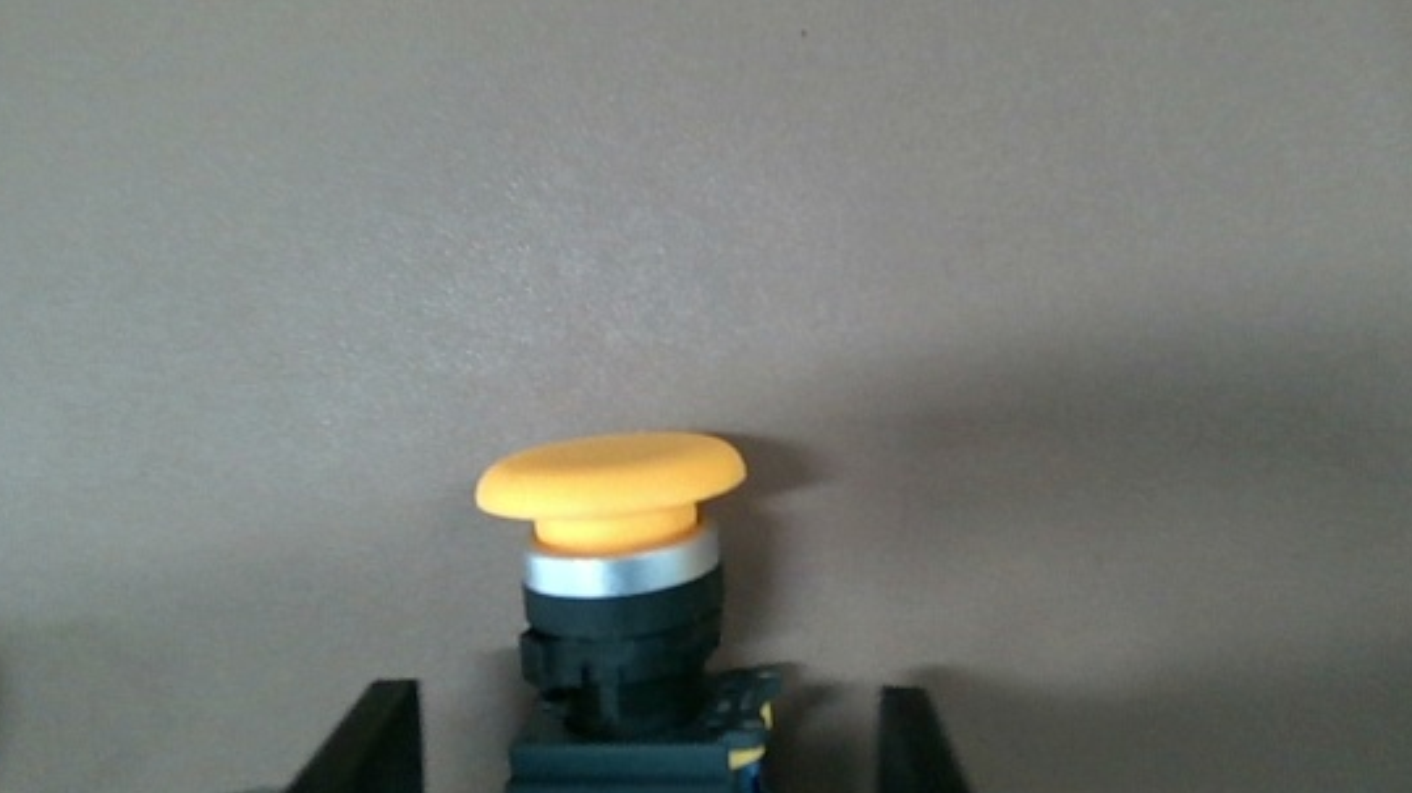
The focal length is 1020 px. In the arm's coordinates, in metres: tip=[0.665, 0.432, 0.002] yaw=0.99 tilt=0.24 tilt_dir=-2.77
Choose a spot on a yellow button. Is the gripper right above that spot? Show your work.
Yellow button: at (624, 770)
Spot straight below the gripper: (657, 726)
Error right in the image ≈ 0.002 m
Error up in the image ≈ 0.002 m
Image right, in the arm's axes = (cos(yaw), sin(yaw)) = (cos(0.99), sin(0.99)) = (0.549, 0.836)
Image up, in the arm's axes = (-sin(yaw), cos(yaw)) = (-0.836, 0.549)
Move = error right × image right + error up × image up = 0.002 × (0.549, 0.836) + 0.002 × (-0.836, 0.549) = (-0.001, 0.003) m
New position = tip + move = (0.665, 0.432) + (-0.001, 0.003) = (0.664, 0.435) m
Length of the move = √((-0.001)² + 0.003²) = 0.003 m
Lined up (within 0.02 m)? 0.003 < 0.02, so yes
